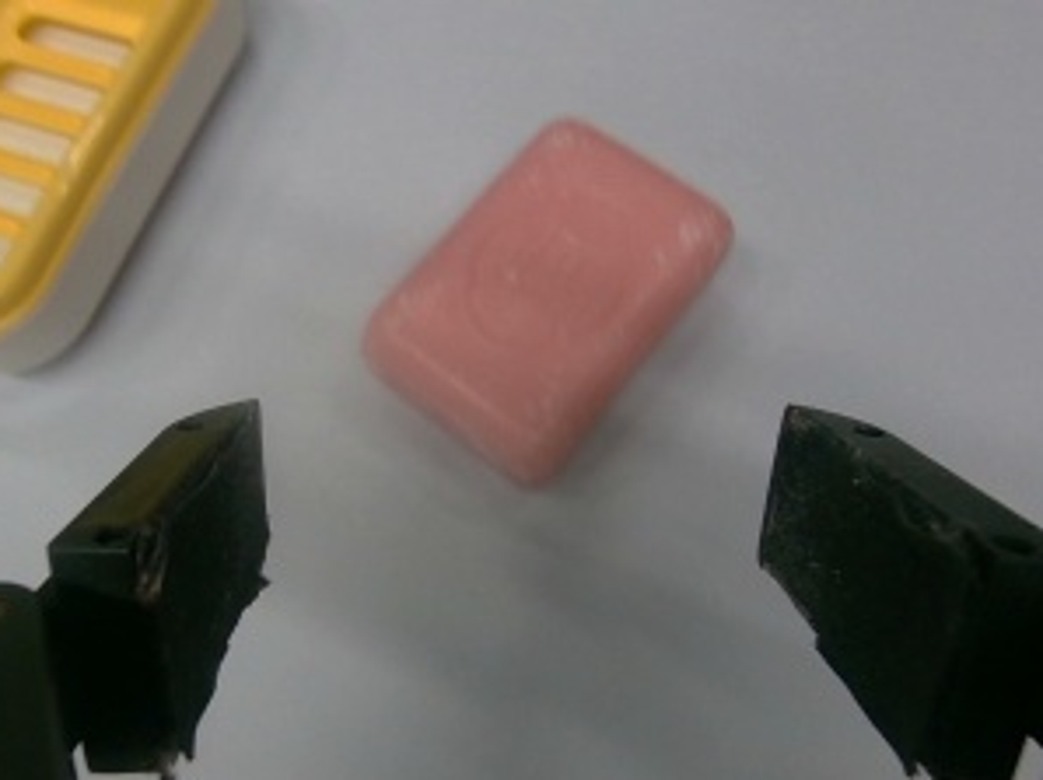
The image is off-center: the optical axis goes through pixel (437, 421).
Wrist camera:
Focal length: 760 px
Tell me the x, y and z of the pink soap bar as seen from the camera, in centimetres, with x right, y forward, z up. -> (1.7, 16.3, 2.0)
